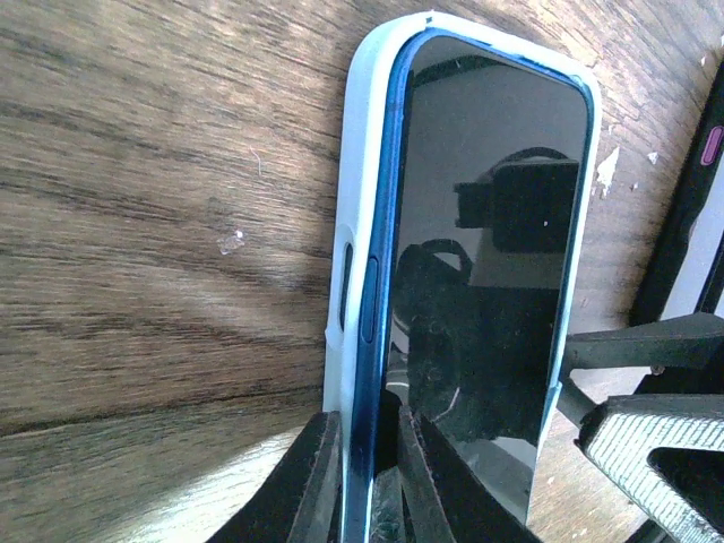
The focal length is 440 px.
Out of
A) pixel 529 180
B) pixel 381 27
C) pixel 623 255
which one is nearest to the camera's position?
pixel 381 27

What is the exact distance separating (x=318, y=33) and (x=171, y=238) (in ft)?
0.146

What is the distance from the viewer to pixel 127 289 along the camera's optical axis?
0.070 metres

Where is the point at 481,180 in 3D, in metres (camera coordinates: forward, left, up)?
(0.094, -0.024, 0.020)

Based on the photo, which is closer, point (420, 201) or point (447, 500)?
point (447, 500)

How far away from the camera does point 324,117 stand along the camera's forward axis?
8.4 centimetres

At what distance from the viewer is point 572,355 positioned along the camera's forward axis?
144 millimetres

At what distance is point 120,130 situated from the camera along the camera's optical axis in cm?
6.4

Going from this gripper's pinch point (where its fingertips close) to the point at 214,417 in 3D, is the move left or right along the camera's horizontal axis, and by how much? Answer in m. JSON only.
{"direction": "left", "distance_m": 0.030}

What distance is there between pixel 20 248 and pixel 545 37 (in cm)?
13.0

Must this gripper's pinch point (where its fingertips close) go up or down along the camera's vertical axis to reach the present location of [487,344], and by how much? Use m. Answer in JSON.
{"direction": "up", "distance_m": 0.018}

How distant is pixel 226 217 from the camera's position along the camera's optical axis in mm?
77

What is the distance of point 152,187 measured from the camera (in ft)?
0.225

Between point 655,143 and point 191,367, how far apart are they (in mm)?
202

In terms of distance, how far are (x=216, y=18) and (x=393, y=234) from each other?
45 mm

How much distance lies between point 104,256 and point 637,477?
0.416ft

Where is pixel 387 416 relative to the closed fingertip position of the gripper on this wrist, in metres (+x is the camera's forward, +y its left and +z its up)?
(-0.004, -0.004, 0.005)

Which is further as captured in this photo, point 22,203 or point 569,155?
point 569,155

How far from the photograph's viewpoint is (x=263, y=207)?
0.266 ft

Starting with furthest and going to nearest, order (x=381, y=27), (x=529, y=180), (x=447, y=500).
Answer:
1. (x=529, y=180)
2. (x=381, y=27)
3. (x=447, y=500)

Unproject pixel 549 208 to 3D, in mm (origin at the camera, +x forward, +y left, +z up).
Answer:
(110, -46, 17)

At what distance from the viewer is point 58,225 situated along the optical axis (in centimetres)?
6.2

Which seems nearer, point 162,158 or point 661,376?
point 162,158

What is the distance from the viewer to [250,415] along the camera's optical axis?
0.092 meters

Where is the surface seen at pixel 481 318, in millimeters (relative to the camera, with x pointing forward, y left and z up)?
(105, -27, -10)

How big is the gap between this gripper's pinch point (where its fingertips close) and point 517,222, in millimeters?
60

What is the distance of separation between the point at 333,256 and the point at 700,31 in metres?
0.201
